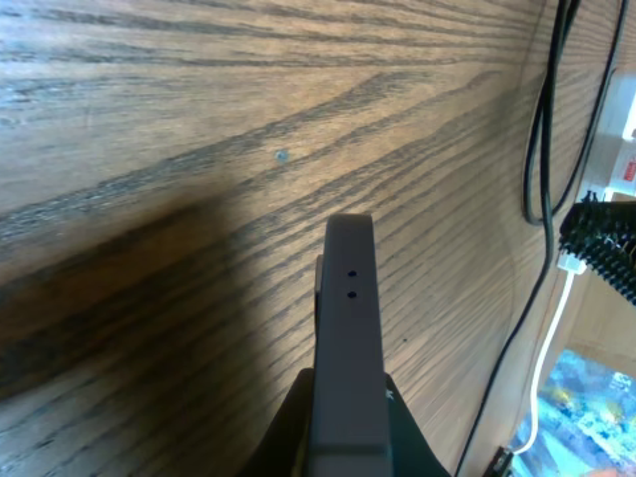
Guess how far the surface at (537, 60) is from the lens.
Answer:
roughly 8 in
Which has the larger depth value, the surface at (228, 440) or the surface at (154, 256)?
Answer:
the surface at (228, 440)
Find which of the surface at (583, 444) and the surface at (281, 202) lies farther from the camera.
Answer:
the surface at (583, 444)
